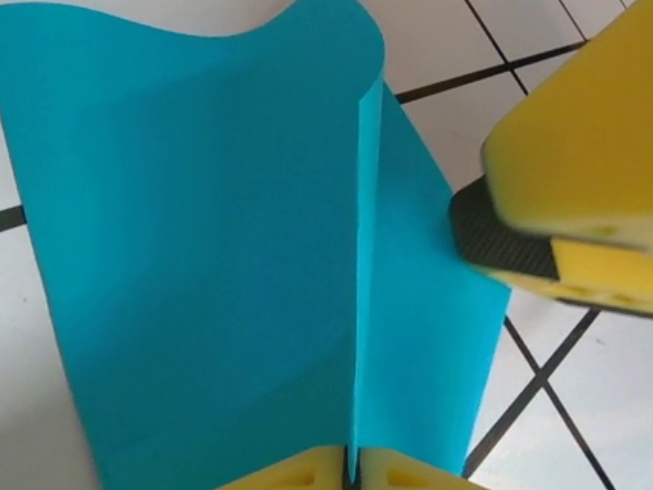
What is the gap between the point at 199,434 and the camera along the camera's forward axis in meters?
0.113

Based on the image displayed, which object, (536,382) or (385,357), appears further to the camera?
(536,382)

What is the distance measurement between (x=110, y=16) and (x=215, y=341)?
83 mm

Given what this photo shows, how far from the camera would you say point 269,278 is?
13.5cm

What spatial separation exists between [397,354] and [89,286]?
0.070m

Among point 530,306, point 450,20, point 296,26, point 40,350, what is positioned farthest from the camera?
point 450,20

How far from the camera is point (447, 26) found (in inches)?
9.63

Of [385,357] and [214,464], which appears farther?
[385,357]

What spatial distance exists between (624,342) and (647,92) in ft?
0.576

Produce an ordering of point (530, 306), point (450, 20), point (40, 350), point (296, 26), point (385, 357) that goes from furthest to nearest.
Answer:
point (450, 20)
point (530, 306)
point (296, 26)
point (385, 357)
point (40, 350)

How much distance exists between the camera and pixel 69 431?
0.105 meters

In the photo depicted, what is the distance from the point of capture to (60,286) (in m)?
0.114

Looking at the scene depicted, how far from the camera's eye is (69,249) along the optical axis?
0.118 meters

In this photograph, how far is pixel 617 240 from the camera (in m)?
0.086

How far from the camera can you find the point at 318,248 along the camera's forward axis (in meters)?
0.144

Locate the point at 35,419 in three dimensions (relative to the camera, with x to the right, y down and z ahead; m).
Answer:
(-0.049, 0.030, 0.103)

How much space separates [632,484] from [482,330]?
86 millimetres

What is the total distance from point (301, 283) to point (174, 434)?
0.142ft

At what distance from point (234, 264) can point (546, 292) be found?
71 millimetres

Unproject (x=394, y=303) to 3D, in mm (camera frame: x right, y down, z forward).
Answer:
(17, 14, 147)

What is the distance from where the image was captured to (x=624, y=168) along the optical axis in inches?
2.98

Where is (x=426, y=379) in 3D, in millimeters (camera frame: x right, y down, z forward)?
(24, 33, 145)

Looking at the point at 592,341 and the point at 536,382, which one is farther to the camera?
the point at 592,341
